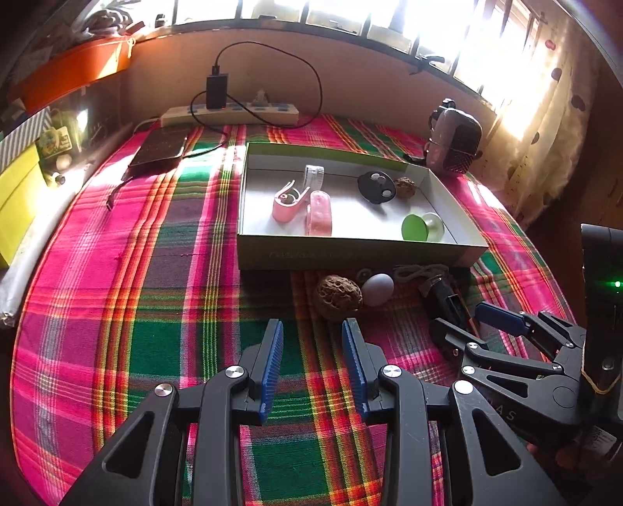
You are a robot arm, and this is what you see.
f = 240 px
Query: Seen from the camera, does the wrinkly brown walnut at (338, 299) have to move closer or farther to get over to the white power strip? Format: JSON
Result: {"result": "farther"}
Query: With respect to the camera, is the white power strip moved farther or closer when it's brought to the shallow cardboard box at (267, 250)? Format: JSON
Result: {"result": "closer"}
Query: quick one: in the image, would the white power strip go down or up to get to the pink clip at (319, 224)? Format: JSON
Result: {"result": "down"}
Query: How does the pink clip compare with the white power strip in distance from the camera? Answer farther or closer. Format: JSON
Result: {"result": "closer"}
